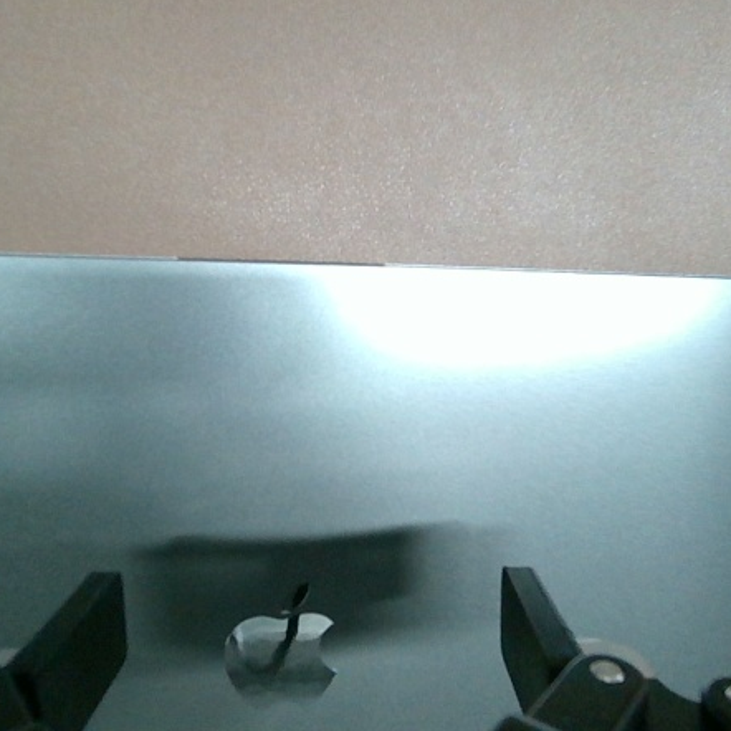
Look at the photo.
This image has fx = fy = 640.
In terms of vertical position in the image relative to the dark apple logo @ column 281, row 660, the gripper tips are further up.
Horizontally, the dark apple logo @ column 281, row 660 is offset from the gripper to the left.
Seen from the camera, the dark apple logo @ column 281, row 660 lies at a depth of 7 inches.
